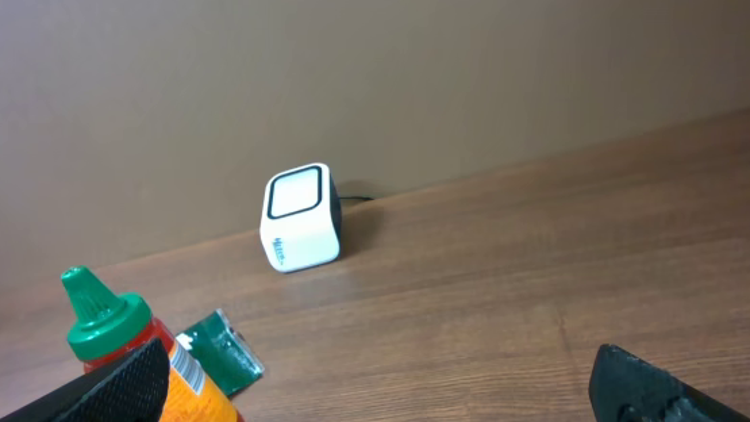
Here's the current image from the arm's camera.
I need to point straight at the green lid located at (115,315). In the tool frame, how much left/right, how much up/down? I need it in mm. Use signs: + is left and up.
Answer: 132, -69
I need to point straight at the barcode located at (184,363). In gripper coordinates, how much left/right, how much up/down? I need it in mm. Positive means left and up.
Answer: 109, -109
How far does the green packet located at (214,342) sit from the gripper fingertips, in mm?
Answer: 392
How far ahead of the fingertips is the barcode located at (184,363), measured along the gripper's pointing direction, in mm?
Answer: 110
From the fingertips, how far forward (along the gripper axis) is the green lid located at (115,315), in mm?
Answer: 101
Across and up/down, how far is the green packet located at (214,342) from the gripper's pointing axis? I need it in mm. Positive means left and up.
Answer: 167, -235
